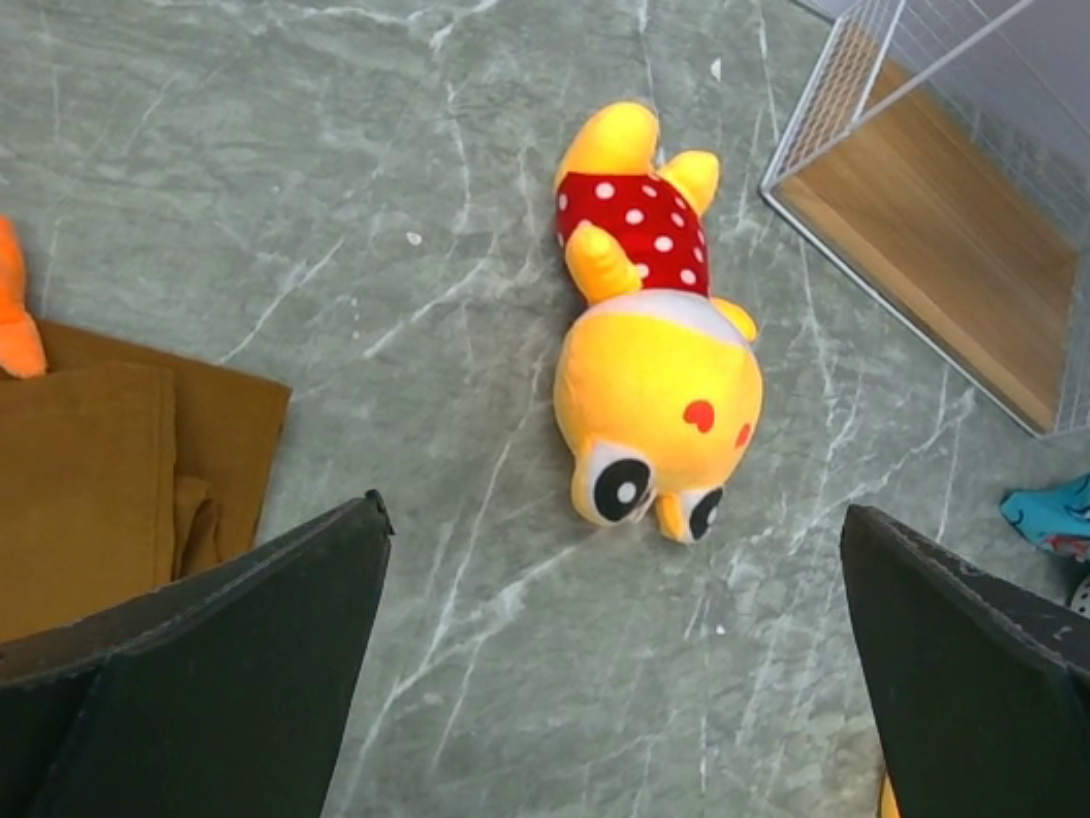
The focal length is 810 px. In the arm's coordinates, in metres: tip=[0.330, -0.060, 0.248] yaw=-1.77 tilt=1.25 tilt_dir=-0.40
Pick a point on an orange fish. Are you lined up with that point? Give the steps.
Orange fish: at (25, 352)
Spot straight below the gripper: (342, 610)
Offset right in the image ≈ -0.121 m
Offset up in the image ≈ 0.075 m
Image right, in the arm's axes = (cos(yaw), sin(yaw)) = (cos(-1.77), sin(-1.77)) = (-0.198, -0.980)
Image up, in the arm's axes = (-sin(yaw), cos(yaw)) = (0.980, -0.198)
Move = offset right × image right + offset up × image up = -0.121 × (-0.198, -0.980) + 0.075 × (0.980, -0.198) = (0.097, 0.104) m
Target = tip + move = (0.330, -0.060) + (0.097, 0.104) = (0.427, 0.044) m
Distance to move = √(0.097² + 0.104²) = 0.142 m
Lined up (within 0.02 m)? 0.142 ≥ 0.02, so no
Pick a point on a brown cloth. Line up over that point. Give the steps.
Brown cloth: at (133, 455)
Spot straight below the gripper: (342, 610)
Offset right in the image ≈ -0.083 m
Offset up in the image ≈ 0.039 m
Image right, in the arm's axes = (cos(yaw), sin(yaw)) = (cos(-1.77), sin(-1.77)) = (-0.198, -0.980)
Image up, in the arm's axes = (-sin(yaw), cos(yaw)) = (0.980, -0.198)
Move = offset right × image right + offset up × image up = -0.083 × (-0.198, -0.980) + 0.039 × (0.980, -0.198) = (0.055, 0.074) m
Target = tip + move = (0.330, -0.060) + (0.055, 0.074) = (0.385, 0.014) m
Distance to move = √(0.055² + 0.074²) = 0.092 m
Already lined up (within 0.02 m)? 0.092 ≥ 0.02, so no
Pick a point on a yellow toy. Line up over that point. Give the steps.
Yellow toy: at (659, 379)
Spot straight below the gripper: (342, 610)
Offset right in the image ≈ 0.101 m
Offset up in the image ≈ 0.097 m
Image right, in the arm's axes = (cos(yaw), sin(yaw)) = (cos(-1.77), sin(-1.77)) = (-0.198, -0.980)
Image up, in the arm's axes = (-sin(yaw), cos(yaw)) = (0.980, -0.198)
Move = offset right × image right + offset up × image up = 0.101 × (-0.198, -0.980) + 0.097 × (0.980, -0.198) = (0.075, -0.118) m
Target = tip + move = (0.330, -0.060) + (0.075, -0.118) = (0.405, -0.178) m
Distance to move = √(0.075² + (-0.118)²) = 0.140 m
Already lined up (within 0.02 m)? 0.140 ≥ 0.02, so no
